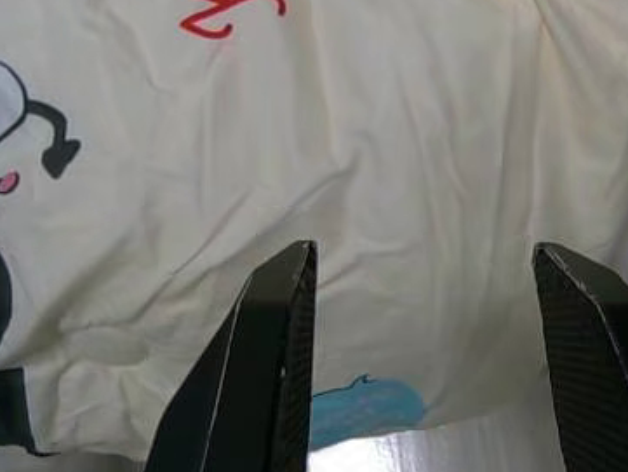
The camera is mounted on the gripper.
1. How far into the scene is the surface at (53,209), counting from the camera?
About 32.1 cm.
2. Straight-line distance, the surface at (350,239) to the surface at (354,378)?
About 9.0 cm.
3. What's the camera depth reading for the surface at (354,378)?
About 36.8 cm.
